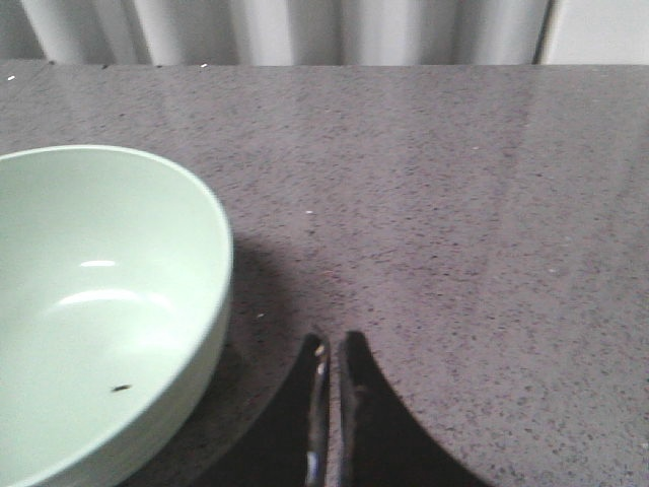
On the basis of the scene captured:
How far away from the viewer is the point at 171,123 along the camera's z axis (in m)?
0.476

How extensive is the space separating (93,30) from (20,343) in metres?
0.427

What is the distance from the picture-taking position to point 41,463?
9.67 inches

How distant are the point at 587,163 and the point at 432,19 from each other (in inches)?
9.13

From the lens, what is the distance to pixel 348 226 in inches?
14.51

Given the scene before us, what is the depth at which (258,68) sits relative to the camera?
0.556 metres

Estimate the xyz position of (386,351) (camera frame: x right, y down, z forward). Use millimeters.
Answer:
(34, 70, 291)

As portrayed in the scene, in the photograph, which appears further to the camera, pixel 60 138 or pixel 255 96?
pixel 255 96

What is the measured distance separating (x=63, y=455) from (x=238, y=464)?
0.758 feet

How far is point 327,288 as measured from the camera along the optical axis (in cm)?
32.7

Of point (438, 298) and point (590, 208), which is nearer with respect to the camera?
point (438, 298)

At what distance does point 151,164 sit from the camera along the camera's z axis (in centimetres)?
27.4

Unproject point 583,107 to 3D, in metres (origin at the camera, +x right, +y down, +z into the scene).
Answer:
(0.241, -0.119, 0.474)

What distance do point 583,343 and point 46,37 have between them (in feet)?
2.054

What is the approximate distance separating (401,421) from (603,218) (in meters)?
0.347

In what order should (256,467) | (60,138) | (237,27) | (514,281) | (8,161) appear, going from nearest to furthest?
(256,467) < (8,161) < (514,281) < (60,138) < (237,27)

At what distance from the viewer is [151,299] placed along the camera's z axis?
0.313m

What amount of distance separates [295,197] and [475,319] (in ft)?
0.548

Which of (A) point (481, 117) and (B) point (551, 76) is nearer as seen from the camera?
(A) point (481, 117)

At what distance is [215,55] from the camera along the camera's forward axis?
0.588 meters

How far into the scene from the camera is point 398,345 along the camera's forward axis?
0.966ft

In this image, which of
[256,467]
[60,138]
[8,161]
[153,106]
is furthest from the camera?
[153,106]

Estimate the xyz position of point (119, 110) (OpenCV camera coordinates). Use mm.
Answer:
(-208, -122, 496)
